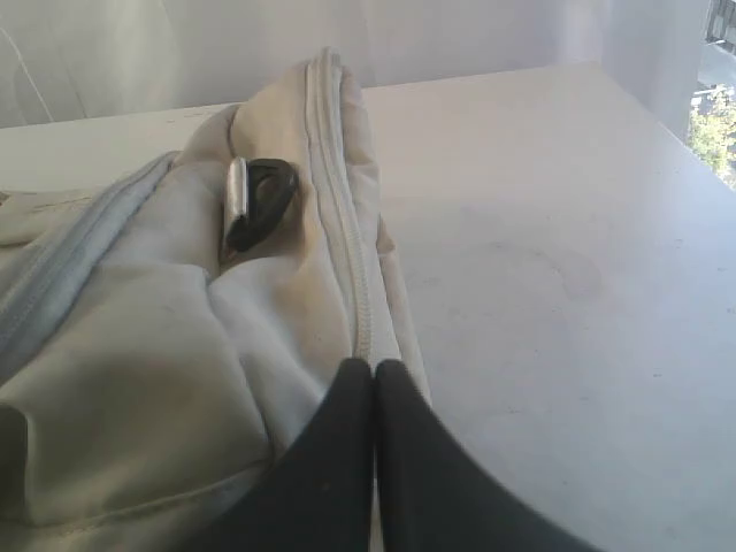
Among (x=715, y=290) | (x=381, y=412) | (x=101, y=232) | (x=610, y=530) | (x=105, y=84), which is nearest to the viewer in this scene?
(x=381, y=412)

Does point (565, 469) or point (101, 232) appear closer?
point (101, 232)

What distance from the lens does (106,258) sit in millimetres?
159

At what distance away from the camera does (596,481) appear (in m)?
0.26

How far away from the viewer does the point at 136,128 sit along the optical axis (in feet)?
2.18

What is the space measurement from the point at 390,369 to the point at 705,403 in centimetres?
24.8

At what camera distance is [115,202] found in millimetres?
178

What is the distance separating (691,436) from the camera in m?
0.27

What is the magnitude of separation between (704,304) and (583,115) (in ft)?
0.92

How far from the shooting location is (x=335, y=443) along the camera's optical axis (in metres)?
0.08

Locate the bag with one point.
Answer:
[290,294]

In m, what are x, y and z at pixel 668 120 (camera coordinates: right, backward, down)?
(0.416, -0.789, -0.182)

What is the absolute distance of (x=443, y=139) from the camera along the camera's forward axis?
55.8 cm

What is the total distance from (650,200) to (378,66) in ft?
1.39

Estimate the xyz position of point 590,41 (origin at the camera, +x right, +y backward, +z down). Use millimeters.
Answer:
(286, -731, -269)

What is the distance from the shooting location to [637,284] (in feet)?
1.18

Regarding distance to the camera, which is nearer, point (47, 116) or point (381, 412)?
point (381, 412)

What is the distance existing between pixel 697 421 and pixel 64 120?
2.709ft
